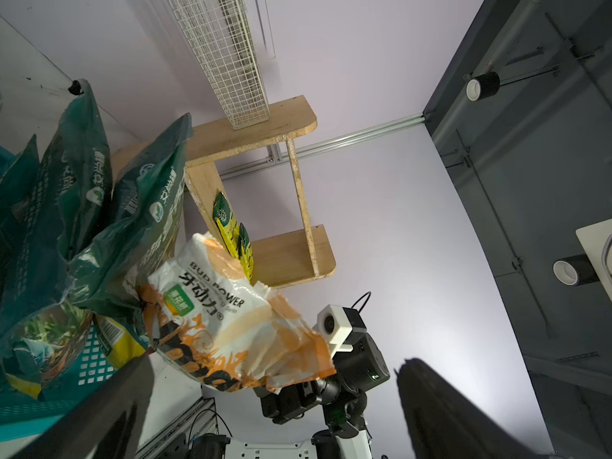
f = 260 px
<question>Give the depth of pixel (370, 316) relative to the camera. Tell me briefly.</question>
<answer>Close to 846 mm.</answer>
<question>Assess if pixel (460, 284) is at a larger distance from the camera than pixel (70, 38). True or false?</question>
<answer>true</answer>
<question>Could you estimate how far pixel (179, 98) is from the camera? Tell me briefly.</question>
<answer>Depth: 618 mm.</answer>
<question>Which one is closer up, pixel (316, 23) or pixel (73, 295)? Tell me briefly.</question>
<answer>Pixel (73, 295).</answer>
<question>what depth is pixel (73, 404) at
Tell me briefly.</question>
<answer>That's 329 mm.</answer>
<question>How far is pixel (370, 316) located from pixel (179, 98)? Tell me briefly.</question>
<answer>~802 mm</answer>
